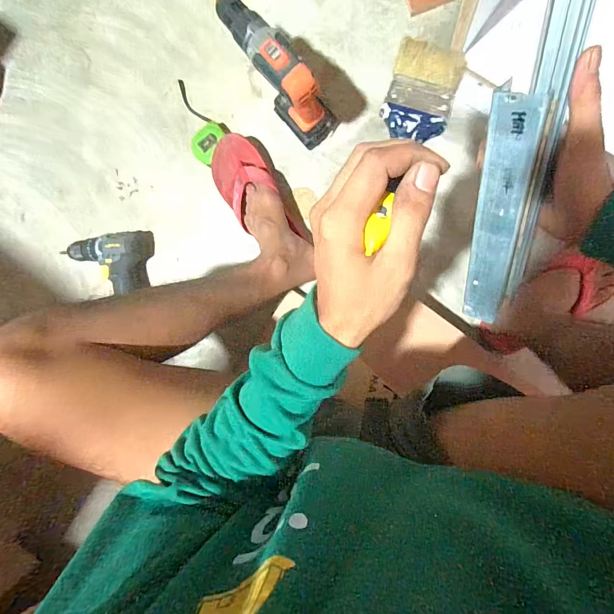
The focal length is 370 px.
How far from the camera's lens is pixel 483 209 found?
0.354 m

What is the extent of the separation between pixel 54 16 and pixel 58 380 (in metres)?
0.828

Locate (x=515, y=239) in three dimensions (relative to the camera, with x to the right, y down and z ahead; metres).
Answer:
(0.209, -0.067, 0.355)

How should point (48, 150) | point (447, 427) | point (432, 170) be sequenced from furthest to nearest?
point (48, 150) → point (447, 427) → point (432, 170)

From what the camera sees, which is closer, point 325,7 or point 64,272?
point 325,7

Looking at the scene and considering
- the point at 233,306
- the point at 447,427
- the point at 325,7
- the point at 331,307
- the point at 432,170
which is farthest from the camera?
the point at 325,7

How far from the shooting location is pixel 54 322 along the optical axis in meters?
0.428

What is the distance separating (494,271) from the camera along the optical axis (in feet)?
1.295

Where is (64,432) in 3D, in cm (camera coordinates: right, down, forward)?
(-24.5, 12.6, 40.7)

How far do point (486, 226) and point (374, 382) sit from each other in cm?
32.4

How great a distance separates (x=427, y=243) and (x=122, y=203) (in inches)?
24.16

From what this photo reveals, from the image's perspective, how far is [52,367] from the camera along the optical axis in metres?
0.406

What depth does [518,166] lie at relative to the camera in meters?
0.304

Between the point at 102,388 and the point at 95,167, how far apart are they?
559 mm

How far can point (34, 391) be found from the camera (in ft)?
1.288

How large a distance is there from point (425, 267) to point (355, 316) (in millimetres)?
458

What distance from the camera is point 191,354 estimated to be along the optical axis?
0.754 metres

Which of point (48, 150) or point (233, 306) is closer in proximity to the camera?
point (233, 306)

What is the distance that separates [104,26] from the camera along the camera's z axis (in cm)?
75.6

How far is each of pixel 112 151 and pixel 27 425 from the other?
60.0 cm

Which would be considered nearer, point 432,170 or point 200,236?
point 432,170

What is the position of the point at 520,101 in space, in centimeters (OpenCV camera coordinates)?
(16.9, -16.2, 27.3)

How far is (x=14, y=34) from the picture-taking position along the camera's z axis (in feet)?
2.611
